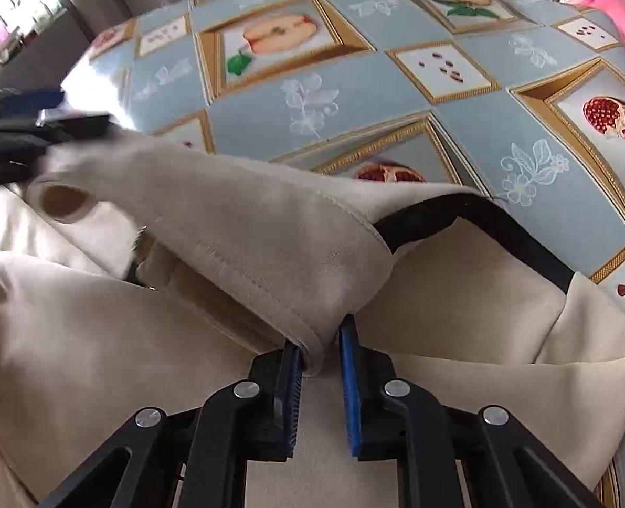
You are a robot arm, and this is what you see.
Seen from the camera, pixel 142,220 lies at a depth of 11 centimetres.
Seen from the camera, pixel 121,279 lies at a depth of 16 centimetres.
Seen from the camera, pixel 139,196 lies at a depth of 11 centimetres.
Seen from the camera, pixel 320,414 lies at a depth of 11 centimetres.
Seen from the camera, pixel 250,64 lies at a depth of 22 centimetres.
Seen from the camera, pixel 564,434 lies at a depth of 9 centimetres.
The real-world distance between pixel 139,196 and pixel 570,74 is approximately 32 centimetres.
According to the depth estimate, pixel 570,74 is 17 centimetres from the camera.
